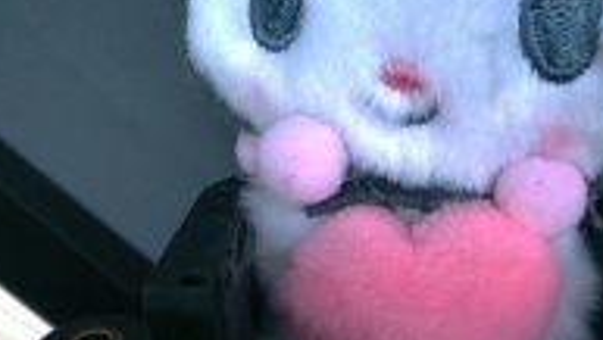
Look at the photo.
| camera range to the plush toy seen at [426, 126] (millimetres) | 63 |
| measured distance the spot at [45, 141] to the plush toy seen at [426, 126] (millimetres) | 106 |
| viewer distance to the spot at [229, 304] (millimetres) | 72 |
| camera range to the spot at [348, 157] (millimetres) | 66 |
| lens-to-spot at [326, 23] distance (millimetres) | 64 |
